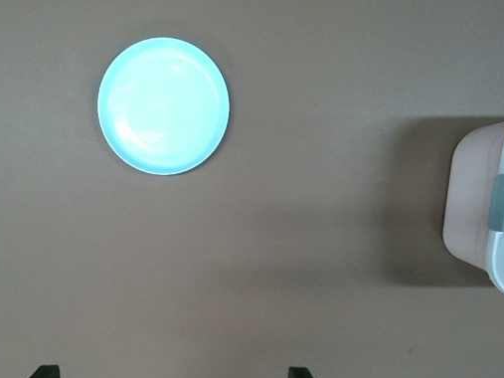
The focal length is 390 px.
1. I'm about to grab the blue plate. How wide is it? In cm, please. Number only.
18.8
2. Give an estimate of the distance between the box at (485, 209) and the blue plate at (163, 105). In cm, please. Number only.
44.3
3. How far back from the lens is the blue plate? In cm, please. Number only.
55.5
4. What distance is the box from the camera at? In cm, please. Number only.
47.4
